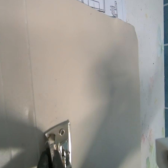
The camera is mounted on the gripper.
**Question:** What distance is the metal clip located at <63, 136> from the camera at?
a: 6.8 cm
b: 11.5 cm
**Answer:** b

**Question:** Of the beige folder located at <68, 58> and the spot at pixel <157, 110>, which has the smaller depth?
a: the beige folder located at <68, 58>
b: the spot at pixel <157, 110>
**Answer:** a

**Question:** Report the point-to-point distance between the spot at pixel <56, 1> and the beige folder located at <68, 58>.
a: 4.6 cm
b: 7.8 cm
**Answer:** a

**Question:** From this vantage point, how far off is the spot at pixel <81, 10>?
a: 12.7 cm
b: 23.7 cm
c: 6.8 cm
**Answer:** a

